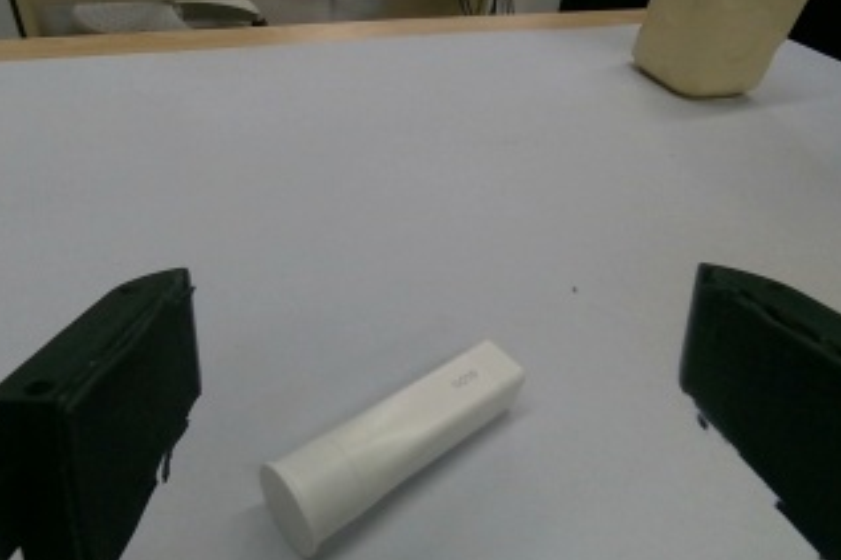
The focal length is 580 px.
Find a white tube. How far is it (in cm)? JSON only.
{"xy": [324, 484], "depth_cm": 15.6}
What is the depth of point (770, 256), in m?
0.295
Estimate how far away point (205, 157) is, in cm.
31.2
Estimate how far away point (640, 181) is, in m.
0.339
